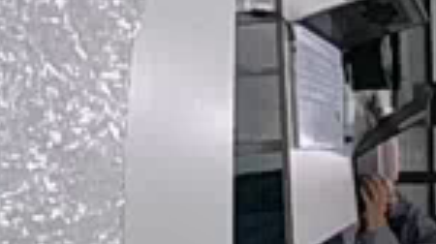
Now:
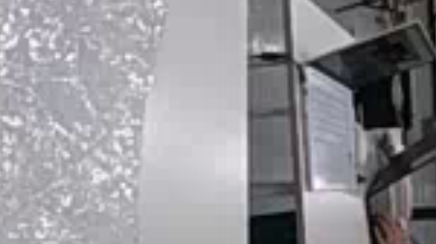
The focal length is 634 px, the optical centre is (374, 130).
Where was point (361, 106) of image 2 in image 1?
[351, 66]
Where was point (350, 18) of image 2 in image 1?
out of view
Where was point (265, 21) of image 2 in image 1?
out of view
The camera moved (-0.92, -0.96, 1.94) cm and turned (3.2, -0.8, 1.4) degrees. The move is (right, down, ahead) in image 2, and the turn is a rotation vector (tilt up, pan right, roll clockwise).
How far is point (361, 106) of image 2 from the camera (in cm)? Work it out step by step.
Same point in image 1: (351, 66)
Lens distortion: small
With the camera's turn undone = (351, 66) rotated by (-3.2, 0.8, -1.4) degrees = (359, 102)
Parallax in y = 102 − 106 = -4 px, too small to triangulate
Estimated depth ≈ 167.3 cm
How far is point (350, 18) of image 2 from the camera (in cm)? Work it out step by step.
Same point in image 1: out of view, so can't triangulate
Estimated depth ≈ 468.5 cm
